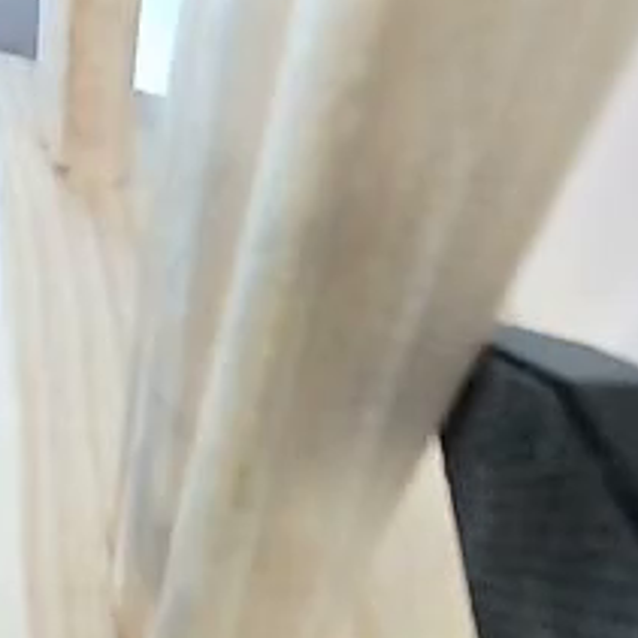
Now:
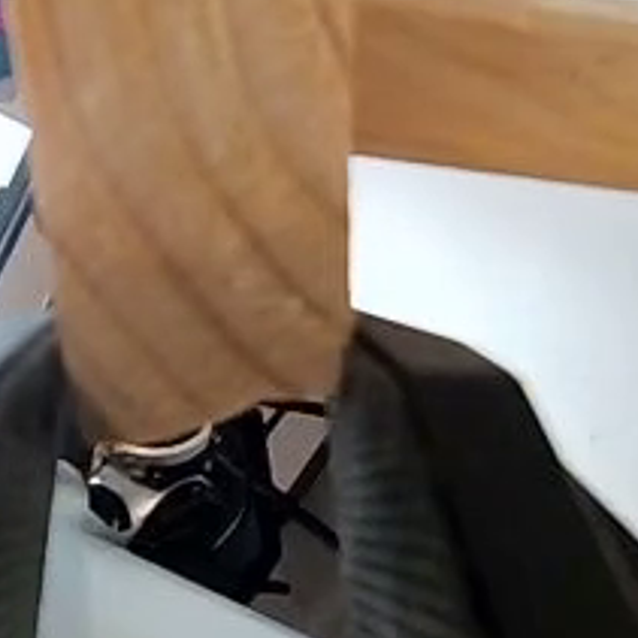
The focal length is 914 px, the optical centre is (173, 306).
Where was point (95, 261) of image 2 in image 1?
moved
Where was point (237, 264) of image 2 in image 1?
moved
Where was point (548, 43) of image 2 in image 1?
moved
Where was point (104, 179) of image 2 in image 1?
moved
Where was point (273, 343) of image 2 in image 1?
moved
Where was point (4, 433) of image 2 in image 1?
on the gripper
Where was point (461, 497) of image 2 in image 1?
on the gripper
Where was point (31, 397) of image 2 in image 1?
on the gripper
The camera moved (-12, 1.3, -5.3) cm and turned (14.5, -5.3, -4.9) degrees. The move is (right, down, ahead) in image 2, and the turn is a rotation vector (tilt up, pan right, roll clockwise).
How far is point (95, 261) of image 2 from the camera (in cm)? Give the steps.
In image 1: it moved, so can't triangulate
Estimated depth ≈ 8.7 cm
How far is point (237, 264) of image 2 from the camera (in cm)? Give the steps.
In image 1: it moved, so can't triangulate
Estimated depth ≈ 8.6 cm
